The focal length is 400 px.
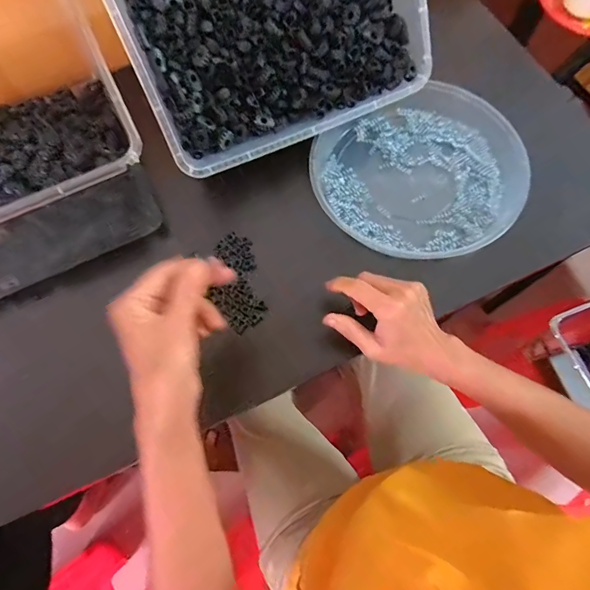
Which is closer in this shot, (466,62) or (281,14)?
(281,14)

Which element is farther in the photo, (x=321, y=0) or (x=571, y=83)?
(x=571, y=83)

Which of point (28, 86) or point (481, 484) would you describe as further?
point (28, 86)

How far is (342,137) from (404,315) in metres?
0.257

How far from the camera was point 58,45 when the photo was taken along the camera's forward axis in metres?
0.495

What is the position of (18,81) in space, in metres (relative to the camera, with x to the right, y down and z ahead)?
(-0.358, -0.277, 0.517)

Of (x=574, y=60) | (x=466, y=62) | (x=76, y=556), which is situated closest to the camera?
(x=466, y=62)

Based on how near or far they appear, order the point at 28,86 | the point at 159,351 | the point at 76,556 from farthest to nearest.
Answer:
the point at 76,556 → the point at 28,86 → the point at 159,351

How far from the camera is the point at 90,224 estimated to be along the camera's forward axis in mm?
431

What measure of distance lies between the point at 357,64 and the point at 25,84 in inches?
17.04

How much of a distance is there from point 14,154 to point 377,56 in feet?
1.331

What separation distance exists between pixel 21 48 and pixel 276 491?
650mm

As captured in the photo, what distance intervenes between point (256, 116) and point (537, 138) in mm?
409

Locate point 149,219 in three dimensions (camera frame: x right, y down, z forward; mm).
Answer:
(-166, -86, 454)

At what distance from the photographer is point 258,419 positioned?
0.600 meters

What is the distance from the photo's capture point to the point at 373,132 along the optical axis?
0.499 meters

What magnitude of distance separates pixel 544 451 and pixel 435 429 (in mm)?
211

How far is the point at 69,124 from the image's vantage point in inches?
18.59

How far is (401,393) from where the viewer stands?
59.6cm

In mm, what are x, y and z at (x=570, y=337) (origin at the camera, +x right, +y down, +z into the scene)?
(490, 76, 709)

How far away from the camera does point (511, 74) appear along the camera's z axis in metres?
0.558

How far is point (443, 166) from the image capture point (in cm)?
47.9

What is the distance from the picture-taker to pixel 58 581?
0.890m
